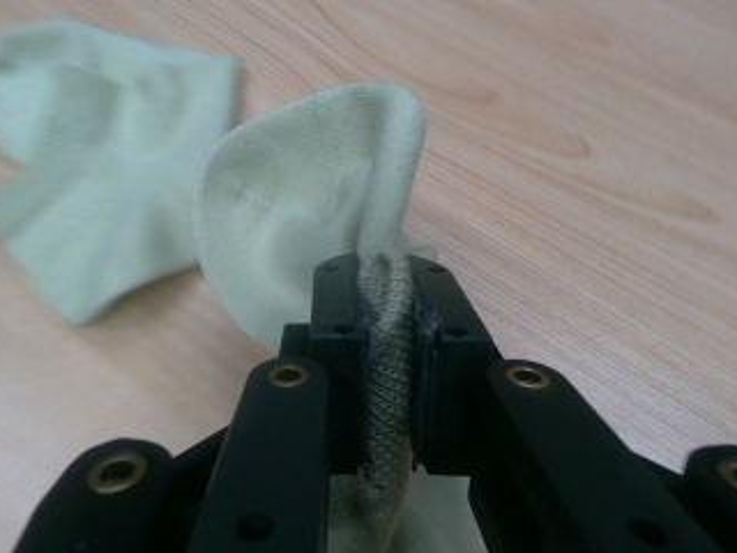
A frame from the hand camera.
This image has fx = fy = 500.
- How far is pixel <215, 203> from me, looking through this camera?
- Approx. 12.8cm
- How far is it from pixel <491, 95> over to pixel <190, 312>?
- Approx. 14.7cm
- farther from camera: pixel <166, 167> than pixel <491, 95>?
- No
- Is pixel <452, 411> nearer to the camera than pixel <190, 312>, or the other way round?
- Pixel <452, 411>
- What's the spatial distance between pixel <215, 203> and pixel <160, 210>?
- Approx. 3.9cm
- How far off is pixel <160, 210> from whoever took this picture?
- Approx. 15.6cm
